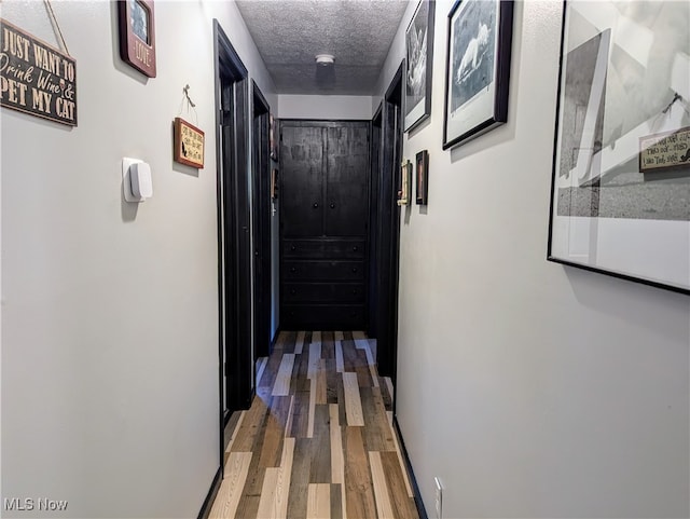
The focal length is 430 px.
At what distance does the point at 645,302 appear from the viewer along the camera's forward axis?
0.56m

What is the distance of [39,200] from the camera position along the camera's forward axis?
0.76 meters

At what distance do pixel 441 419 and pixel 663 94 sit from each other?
1.30m

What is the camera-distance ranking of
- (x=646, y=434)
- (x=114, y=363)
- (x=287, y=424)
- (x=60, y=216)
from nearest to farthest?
(x=646, y=434) < (x=60, y=216) < (x=114, y=363) < (x=287, y=424)

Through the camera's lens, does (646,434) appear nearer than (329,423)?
Yes

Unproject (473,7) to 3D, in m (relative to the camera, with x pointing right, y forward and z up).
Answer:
(0.36, 1.19, 0.70)

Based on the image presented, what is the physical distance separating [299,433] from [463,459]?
143 centimetres

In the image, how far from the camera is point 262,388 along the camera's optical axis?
313 centimetres

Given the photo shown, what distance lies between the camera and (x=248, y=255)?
275 centimetres

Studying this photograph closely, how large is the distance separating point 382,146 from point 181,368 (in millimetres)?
2366

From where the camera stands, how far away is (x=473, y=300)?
4.01 ft

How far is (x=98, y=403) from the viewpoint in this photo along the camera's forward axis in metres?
0.98

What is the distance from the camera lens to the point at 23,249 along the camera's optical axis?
2.38 feet

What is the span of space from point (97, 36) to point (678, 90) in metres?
1.07

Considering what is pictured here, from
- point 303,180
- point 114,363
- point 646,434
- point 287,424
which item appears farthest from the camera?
point 303,180

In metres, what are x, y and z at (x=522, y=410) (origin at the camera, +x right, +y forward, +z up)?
(0.38, 0.91, -0.32)

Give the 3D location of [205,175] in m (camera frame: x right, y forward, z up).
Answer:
(-0.56, 1.74, 0.34)

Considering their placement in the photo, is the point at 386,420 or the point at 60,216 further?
the point at 386,420

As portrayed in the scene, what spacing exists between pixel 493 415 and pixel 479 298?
301mm

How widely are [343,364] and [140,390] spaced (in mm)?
2585

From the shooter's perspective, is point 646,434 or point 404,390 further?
point 404,390

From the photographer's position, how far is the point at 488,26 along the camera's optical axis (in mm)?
1063

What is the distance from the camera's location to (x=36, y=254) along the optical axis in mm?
755
